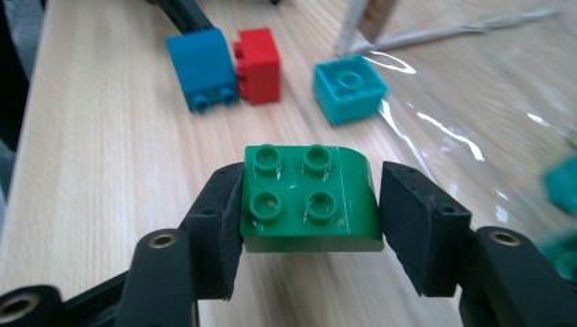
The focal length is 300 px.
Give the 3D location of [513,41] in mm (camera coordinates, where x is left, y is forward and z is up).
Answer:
(-173, 225, 93)

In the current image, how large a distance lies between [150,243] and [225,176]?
0.031 m

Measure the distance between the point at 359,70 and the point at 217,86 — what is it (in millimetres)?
83

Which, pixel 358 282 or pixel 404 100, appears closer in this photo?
pixel 358 282

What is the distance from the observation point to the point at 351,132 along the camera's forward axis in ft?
0.563

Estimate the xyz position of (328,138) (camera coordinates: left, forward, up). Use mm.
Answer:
(-23, 169, 14)

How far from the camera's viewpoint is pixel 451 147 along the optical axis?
0.167m

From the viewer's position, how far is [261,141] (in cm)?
16.7

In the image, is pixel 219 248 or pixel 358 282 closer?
pixel 219 248

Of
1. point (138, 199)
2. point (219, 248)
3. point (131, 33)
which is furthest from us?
point (131, 33)

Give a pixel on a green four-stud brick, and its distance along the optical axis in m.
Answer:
(306, 191), 0.090 m

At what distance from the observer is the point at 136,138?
0.166 meters

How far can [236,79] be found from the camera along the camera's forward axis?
171 mm

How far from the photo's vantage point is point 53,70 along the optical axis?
0.195 m

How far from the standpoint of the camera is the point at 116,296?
0.202 ft

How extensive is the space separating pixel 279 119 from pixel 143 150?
0.255ft

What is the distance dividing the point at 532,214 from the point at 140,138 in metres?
0.209

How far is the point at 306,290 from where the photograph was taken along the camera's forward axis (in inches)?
4.88
